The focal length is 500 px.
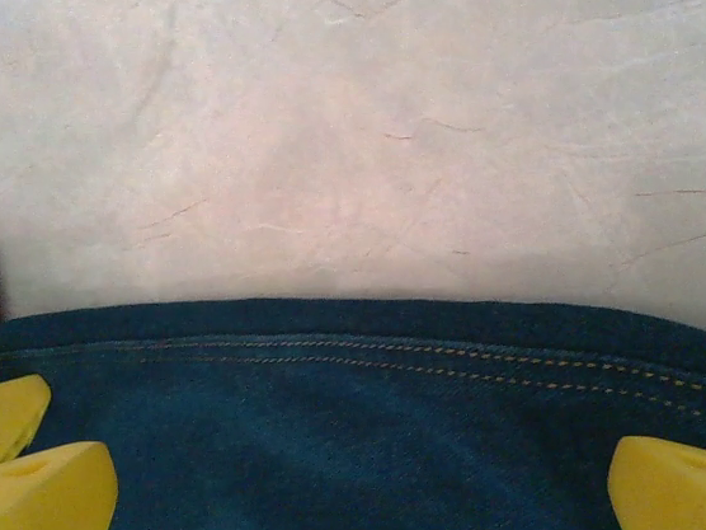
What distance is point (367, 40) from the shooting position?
0.520 feet

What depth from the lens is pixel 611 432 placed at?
4.81 inches

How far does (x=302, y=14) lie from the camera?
17.1 cm

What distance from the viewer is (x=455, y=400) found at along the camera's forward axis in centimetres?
14.3

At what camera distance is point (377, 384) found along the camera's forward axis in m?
0.157

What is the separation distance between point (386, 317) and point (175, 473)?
12.4 centimetres

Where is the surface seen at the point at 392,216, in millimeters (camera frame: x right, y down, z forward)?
(13, -15, 161)

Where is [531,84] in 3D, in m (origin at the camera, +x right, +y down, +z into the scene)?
(0.048, -0.048, 0.134)

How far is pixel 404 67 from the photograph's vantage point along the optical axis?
0.502ft

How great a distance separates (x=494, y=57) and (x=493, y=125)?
0.059 ft

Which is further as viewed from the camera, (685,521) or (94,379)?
(94,379)

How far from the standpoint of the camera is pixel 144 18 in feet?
0.700

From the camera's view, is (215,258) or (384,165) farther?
(215,258)

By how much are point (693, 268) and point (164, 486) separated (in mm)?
214

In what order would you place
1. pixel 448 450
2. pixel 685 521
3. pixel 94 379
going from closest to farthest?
pixel 685 521 < pixel 448 450 < pixel 94 379

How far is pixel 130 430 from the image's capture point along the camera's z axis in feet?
0.744

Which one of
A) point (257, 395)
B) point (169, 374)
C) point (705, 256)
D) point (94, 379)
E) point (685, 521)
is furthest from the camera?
point (94, 379)

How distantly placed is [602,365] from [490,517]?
0.171 feet

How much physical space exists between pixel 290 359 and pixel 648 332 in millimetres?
111

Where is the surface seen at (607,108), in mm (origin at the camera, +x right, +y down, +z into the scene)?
(64, -39, 125)

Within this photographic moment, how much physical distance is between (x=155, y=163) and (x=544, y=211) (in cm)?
16.5

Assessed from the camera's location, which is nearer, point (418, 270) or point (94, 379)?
point (418, 270)

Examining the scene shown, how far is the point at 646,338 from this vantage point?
0.117 metres
